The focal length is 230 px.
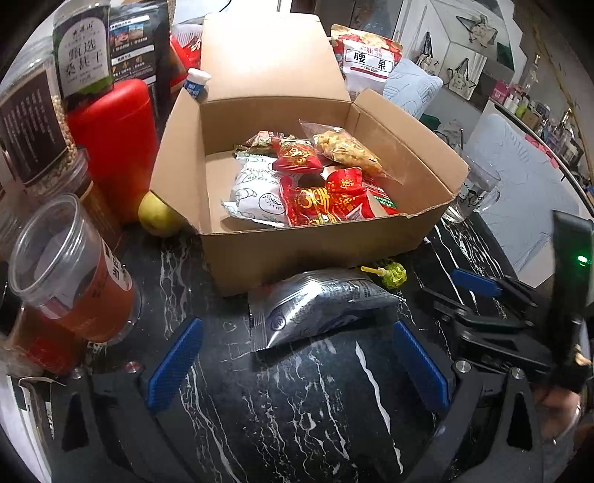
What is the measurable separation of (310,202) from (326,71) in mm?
264

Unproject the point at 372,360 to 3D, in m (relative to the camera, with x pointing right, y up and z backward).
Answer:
(0.067, -0.096, -0.176)

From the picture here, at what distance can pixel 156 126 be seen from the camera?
0.246 meters

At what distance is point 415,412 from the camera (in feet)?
0.483

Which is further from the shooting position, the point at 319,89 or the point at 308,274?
the point at 319,89

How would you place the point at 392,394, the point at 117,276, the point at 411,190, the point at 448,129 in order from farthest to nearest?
1. the point at 448,129
2. the point at 411,190
3. the point at 392,394
4. the point at 117,276

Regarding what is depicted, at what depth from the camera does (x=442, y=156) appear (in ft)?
0.648

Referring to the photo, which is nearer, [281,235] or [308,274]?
[281,235]

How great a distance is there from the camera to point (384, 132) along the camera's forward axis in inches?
10.41

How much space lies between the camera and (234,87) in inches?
9.75

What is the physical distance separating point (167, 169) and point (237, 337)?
137 mm

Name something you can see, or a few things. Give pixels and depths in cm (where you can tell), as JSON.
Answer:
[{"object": "cashew bag", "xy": [366, 60]}, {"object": "red canister", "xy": [115, 149], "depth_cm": 14.3}, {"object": "silver snack pouch", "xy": [319, 308], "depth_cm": 15.3}, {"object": "open plastic jar", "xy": [71, 268]}, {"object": "green lollipop", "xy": [390, 275], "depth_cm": 20.1}, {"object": "yellow-green fruit", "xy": [158, 216], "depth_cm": 18.2}]

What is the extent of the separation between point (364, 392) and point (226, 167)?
0.310m

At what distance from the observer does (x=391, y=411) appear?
0.149 meters

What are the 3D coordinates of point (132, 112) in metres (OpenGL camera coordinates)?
(-0.148, 0.125, -0.137)

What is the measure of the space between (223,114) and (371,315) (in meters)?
0.309

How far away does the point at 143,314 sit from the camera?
168mm

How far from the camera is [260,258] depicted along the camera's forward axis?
0.498 feet
